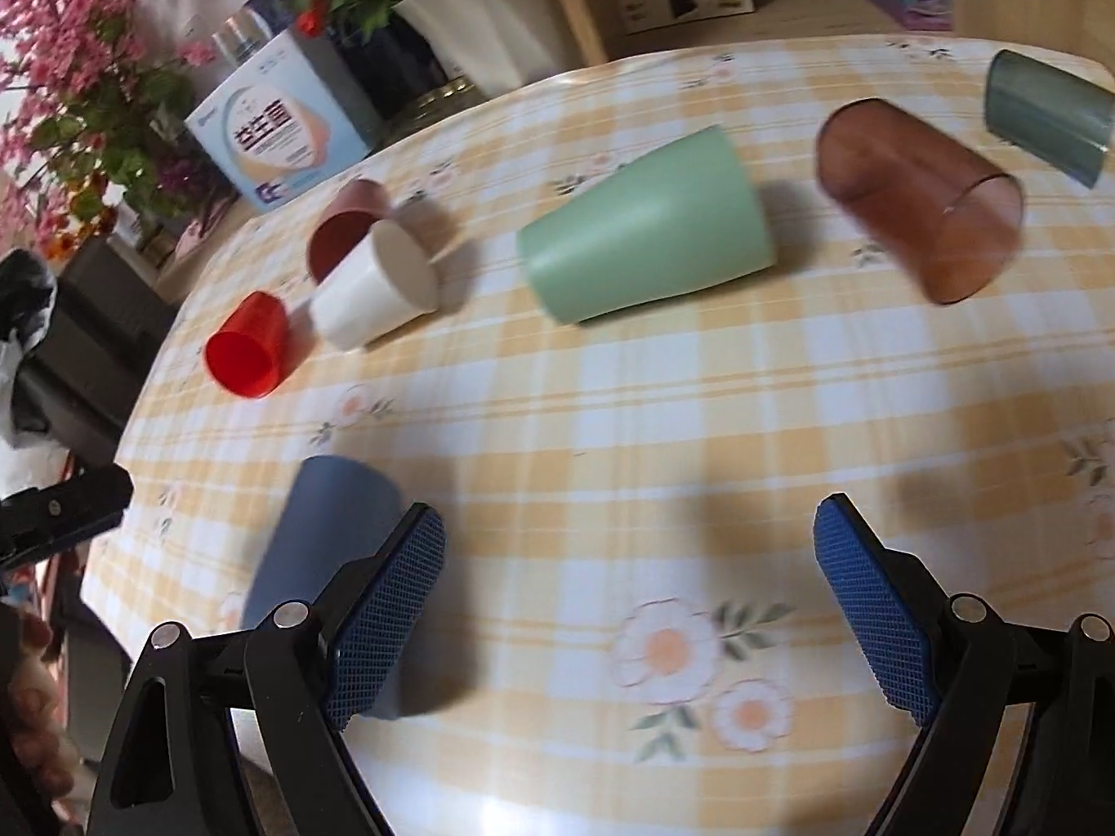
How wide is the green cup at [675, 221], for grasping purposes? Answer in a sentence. Width-wise, the green cup at [675, 221] comes in at 6.1 centimeters.
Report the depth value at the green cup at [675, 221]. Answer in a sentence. Seen from the camera, the green cup at [675, 221] lies at a depth of 19.9 centimeters.
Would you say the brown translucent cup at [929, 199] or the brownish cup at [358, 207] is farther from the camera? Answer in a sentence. Between the brown translucent cup at [929, 199] and the brownish cup at [358, 207], the one lying at greater depth is the brownish cup.
